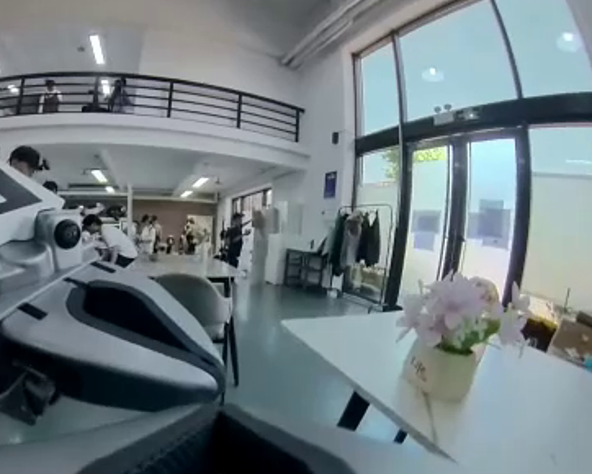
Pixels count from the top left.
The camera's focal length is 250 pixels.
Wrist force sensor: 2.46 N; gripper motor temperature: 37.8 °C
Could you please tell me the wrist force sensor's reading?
The wrist force sensor reads 2.46 N.
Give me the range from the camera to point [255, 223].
About 18.2 feet.
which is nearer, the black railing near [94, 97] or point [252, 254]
Pretty sure it's the black railing near [94, 97].
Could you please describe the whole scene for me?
This is a bright, high-ceilinged indoor space with tall glass doors and windows on the right and an upper level on the left. A white table with a pot of pink and white flowers stands in the foreground, next to grey and black robot parts. Several people can be seen in the background, along with a rack of hanging clothes.
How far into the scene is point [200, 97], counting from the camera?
Around 13.3 feet.
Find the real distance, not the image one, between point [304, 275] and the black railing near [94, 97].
roughly 16.6 feet
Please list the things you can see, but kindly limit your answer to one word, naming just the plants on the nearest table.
Flowers
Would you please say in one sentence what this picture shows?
The picture shows a spacious, modern room seen from a robot's camera, with tables, large windows and people in the background.
